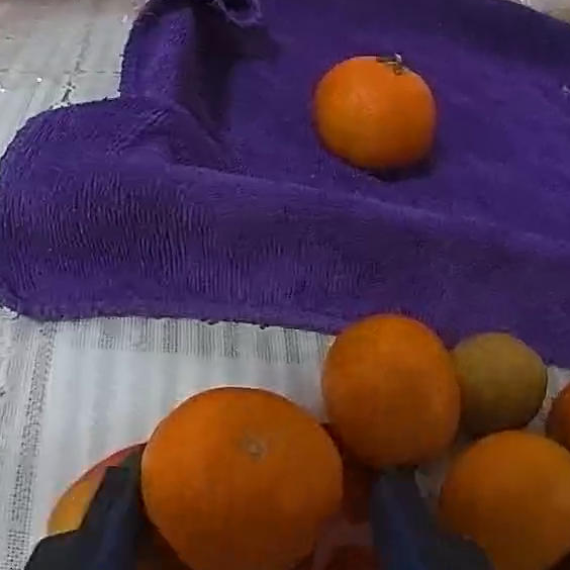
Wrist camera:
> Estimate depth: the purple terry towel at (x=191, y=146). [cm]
Close to 14.8 centimeters.
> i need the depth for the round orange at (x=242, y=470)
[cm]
Somewhere near 10.9 centimeters.
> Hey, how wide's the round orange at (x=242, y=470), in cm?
3.6 centimeters wide.
